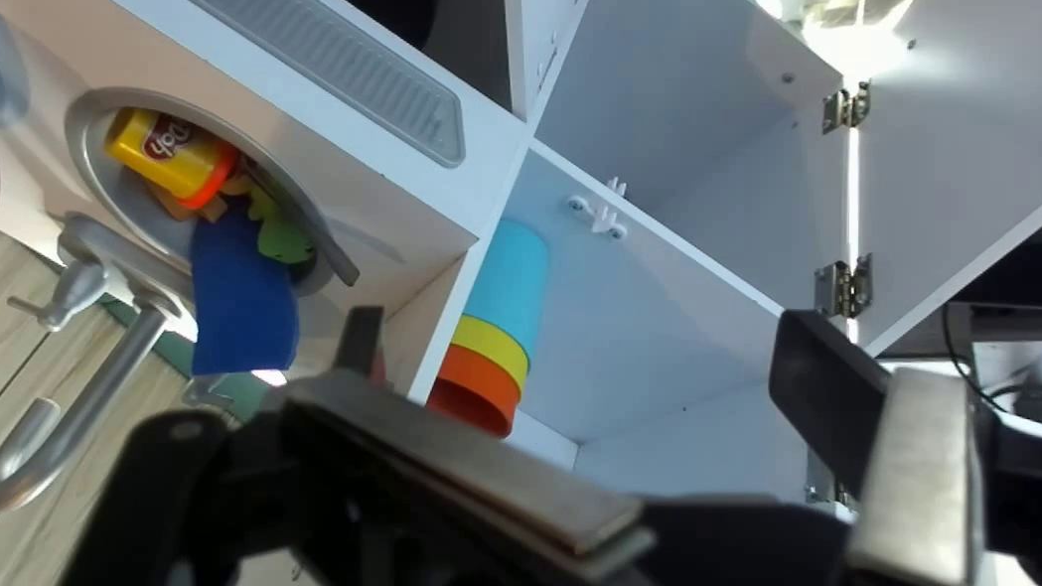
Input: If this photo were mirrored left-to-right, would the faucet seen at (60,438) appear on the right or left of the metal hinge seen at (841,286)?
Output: Right.
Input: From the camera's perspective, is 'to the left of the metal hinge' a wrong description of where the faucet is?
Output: No.
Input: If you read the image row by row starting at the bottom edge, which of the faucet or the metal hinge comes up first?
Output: The faucet.
